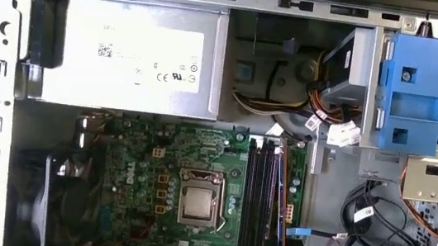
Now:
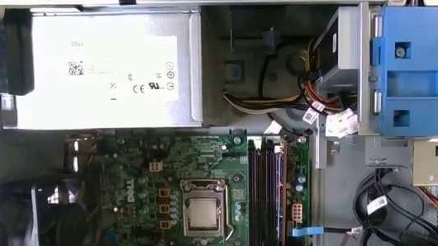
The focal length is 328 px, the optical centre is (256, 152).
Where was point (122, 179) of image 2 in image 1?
[124, 161]
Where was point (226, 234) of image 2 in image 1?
[218, 225]
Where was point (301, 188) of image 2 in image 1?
[294, 190]
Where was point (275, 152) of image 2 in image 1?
[275, 153]
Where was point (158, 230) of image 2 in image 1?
[152, 214]
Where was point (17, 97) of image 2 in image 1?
[45, 70]
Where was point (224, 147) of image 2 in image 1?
[226, 142]
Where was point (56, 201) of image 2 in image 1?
[63, 173]
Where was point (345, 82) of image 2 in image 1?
[350, 96]
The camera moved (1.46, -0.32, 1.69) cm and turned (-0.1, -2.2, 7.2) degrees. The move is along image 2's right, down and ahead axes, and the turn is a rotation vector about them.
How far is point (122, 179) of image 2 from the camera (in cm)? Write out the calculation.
Same point in image 1: (124, 161)
Lens distortion: small
Without the rotation = (124, 161) rotated by (0.1, 2.2, -7.2) degrees = (140, 176)
Shift in x = 140 − 122 = 18 px
Pixels from centre = 140 − 256 = -116 px
Depth = (focal length × move right − pixels from centre × move ahead) / shift = (328 × 1.46 − (-116) × 1.69) / 18 = (478.88 − (-196.04)) / 18 = 674.92 / 18 = 37.5 cm
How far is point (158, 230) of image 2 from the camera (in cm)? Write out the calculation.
Same point in image 1: (152, 214)
Lens distortion: small
Without the rotation = (152, 214) rotated by (0.1, 2.2, -7.2) degrees = (174, 224)
Shift in x = 174 − 158 = 16 px
Pixels from centre = 174 − 256 = -82 px
Depth = (focal length × move right − pixels from centre × move ahead) / shift = (328 × 1.46 − (-82) × 1.69) / 16 = (478.88 − (-138.58)) / 16 = 617.46 / 16 = 38.6 cm
